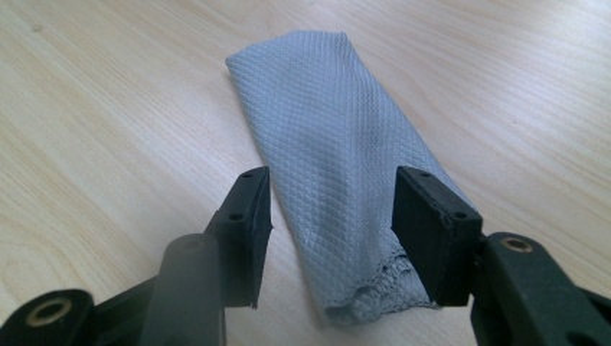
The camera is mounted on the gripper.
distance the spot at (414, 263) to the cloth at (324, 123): 0.074 meters.
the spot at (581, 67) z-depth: 0.195 meters.
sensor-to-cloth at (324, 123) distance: 0.138 meters.
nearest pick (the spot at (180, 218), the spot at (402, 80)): The spot at (180, 218).
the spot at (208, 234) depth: 0.072 meters.
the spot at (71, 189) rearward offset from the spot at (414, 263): 0.049 meters.
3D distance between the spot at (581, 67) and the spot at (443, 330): 0.191 meters.
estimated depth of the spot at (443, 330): 0.119 meters.
